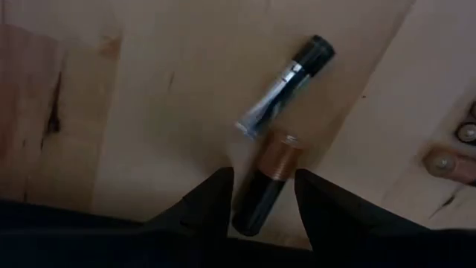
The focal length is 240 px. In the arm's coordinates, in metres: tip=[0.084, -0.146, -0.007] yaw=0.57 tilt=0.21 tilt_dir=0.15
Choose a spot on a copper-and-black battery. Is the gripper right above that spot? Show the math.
Copper-and-black battery: pixel (265, 185)
Where the gripper would land: (261, 178)
Error right in the picture ~ 0.001 m
Error up in the picture ~ -0.001 m
Picture right, in the arm's axes = (cos(yaw), sin(yaw)) = (cos(0.57), sin(0.57)) = (0.842, 0.540)
Picture up, in the arm's axes = (-sin(yaw), cos(yaw)) = (-0.540, 0.842)
Move = error right * picture right + error up * picture up = 0.001 * (0.842, 0.540) + (-0.001) * (-0.540, 0.842) = (0.001, 0.000) m
Goal = tip + move = (0.084, -0.146) + (0.001, 0.000) = (0.085, -0.146) m
Distance to move = sqrt(0.001**2 + 0.000**2) = 0.001 m
Lined up (within 0.02 m)? 0.001 < 0.02, so yes
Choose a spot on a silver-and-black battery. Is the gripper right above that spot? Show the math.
Silver-and-black battery: pixel (286, 85)
Where the gripper would land: (261, 178)
Error right in the picture ~ 0.008 m
Error up in the picture ~ 0.042 m
Picture right, in the arm's axes = (cos(yaw), sin(yaw)) = (cos(0.57), sin(0.57)) = (0.842, 0.540)
Picture up, in the arm's axes = (-sin(yaw), cos(yaw)) = (-0.540, 0.842)
Move = error right * picture right + error up * picture up = 0.008 * (0.842, 0.540) + 0.042 * (-0.540, 0.842) = (-0.016, 0.040) m
Goal = tip + move = (0.084, -0.146) + (-0.016, 0.040) = (0.068, -0.106) m
Distance to move = sqrt((-0.016)**2 + 0.040**2) = 0.043 m
Lined up (within 0.02 m)? 0.043 >= 0.02, so no
